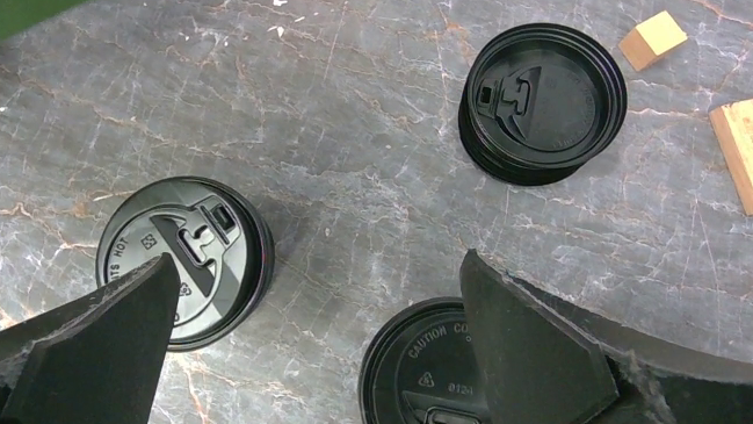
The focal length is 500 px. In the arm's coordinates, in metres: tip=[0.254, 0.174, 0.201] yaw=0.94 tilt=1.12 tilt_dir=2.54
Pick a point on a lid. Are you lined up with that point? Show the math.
Lid: pixel (187, 218)
Where the gripper would land if lowered straight down: (339, 300)
Gap right in the picture ≈ -0.070 m
Gap up in the picture ≈ 0.033 m
Picture right, in the arm's axes = (cos(yaw), sin(yaw)) = (cos(0.94), sin(0.94)) = (0.590, 0.808)
Picture up, in the arm's axes = (-sin(yaw), cos(yaw)) = (-0.808, 0.590)
Move = gap right · picture right + gap up · picture up = -0.070 · (0.590, 0.808) + 0.033 · (-0.808, 0.590) = (-0.068, -0.037) m
Goal = tip + move = (0.254, 0.174) + (-0.068, -0.037) = (0.186, 0.137) m
Distance to move = √((-0.068)² + (-0.037)²) = 0.077 m
Lined up (within 0.02 m)? 0.077 ≥ 0.02, so no
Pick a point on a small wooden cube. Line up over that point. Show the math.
Small wooden cube: pixel (659, 34)
Where the gripper would land if lowered straight down: (339, 300)
Gap right in the picture ≈ 0.219 m
Gap up in the picture ≈ 0.175 m
Picture right, in the arm's axes = (cos(yaw), sin(yaw)) = (cos(0.94), sin(0.94)) = (0.590, 0.808)
Picture up, in the arm's axes = (-sin(yaw), cos(yaw)) = (-0.808, 0.590)
Move = gap right · picture right + gap up · picture up = 0.219 · (0.590, 0.808) + 0.175 · (-0.808, 0.590) = (-0.012, 0.280) m
Goal = tip + move = (0.254, 0.174) + (-0.012, 0.280) = (0.242, 0.454) m
Distance to move = √((-0.012)² + 0.280²) = 0.280 m
Lined up before moving (within 0.02 m)? 0.280 ≥ 0.02, so no
